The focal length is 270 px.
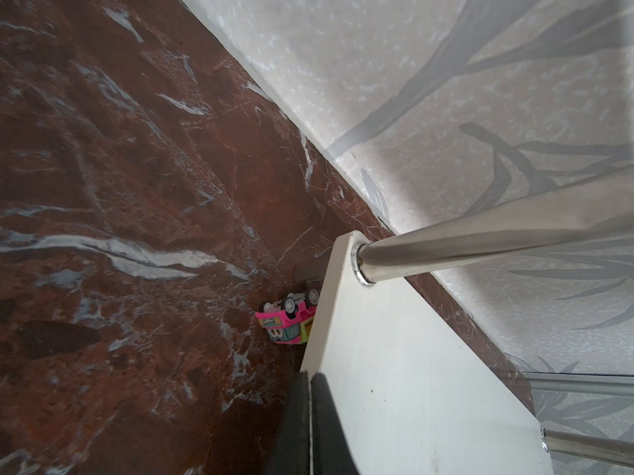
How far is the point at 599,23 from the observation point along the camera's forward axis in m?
0.205

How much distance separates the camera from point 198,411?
0.153 meters

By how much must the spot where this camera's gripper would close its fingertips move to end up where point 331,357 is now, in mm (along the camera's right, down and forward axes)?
(9, 1, 27)

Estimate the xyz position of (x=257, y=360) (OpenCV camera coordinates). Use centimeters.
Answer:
(-4.2, 8.0, 18.6)

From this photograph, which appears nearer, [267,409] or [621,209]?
[621,209]

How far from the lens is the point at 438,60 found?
0.810 feet

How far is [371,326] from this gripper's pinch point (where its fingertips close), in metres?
0.064

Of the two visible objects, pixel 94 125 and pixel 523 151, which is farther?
pixel 523 151

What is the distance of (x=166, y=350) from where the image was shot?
0.149 metres

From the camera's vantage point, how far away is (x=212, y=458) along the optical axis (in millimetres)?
152

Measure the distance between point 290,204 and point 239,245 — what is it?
0.068 meters

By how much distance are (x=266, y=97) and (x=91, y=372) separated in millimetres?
242

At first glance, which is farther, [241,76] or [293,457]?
[241,76]

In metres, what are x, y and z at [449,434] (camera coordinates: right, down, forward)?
(0.096, 0.134, 0.196)

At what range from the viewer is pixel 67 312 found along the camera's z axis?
12.5cm

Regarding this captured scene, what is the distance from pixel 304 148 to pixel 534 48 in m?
0.214

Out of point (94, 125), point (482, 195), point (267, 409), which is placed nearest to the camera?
point (94, 125)

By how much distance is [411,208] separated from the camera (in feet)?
1.277

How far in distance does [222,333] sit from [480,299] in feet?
1.685

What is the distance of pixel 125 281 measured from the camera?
0.472 ft

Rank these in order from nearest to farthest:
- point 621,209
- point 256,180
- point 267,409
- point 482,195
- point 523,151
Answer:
point 621,209 → point 267,409 → point 256,180 → point 523,151 → point 482,195

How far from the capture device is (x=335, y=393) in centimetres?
12.0

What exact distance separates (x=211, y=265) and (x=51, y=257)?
0.256 ft

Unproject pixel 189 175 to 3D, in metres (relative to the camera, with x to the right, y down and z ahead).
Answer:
(-0.089, -0.040, 0.185)

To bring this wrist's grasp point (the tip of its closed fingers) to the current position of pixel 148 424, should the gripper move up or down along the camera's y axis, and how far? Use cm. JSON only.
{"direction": "down", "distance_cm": 3.9}

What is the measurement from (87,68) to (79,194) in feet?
0.250

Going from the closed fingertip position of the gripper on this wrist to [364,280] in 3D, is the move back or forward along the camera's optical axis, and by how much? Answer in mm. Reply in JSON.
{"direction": "forward", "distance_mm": 58}
